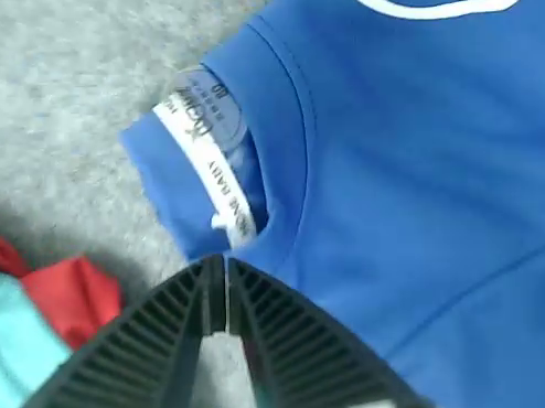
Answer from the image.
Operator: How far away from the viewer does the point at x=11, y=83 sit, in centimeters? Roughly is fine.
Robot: Approximately 20 cm
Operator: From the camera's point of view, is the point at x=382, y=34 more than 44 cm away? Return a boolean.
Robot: False
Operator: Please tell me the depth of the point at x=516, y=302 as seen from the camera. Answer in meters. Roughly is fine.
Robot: Approximately 0.18 m
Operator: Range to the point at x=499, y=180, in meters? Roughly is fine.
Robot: Approximately 0.18 m
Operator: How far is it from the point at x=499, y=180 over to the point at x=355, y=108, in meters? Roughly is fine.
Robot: Approximately 0.06 m
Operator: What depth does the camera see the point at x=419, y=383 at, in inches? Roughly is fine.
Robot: Approximately 7 in
